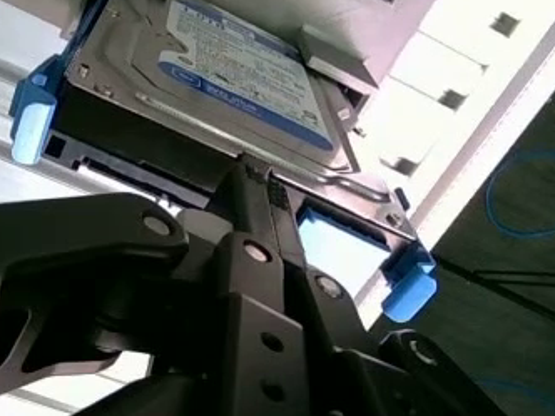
Q1. Is the point at (17, 306) at less than 20 centimeters from the camera?
A1. yes

Q2. Between the point at (385, 104) and the point at (335, 76), which is at greater depth?
A2. point at (385, 104)

Q3. State how much farther from the camera the point at (15, 199) is than the point at (306, 162). Give it in cm. Digits only.
A3. 15.9

Q4. How much distance separates the camera from the point at (361, 355), in cm? Digits only.
A4. 10.2

Q5. Tell me how far into the scene the point at (350, 81) sits, measured from the camera. Give it in cm. Digits only.
A5. 27.8

Q6. Give me the direct distance from the point at (361, 355) to the point at (335, 76). Give it in cm. Digits only.
A6. 19.0

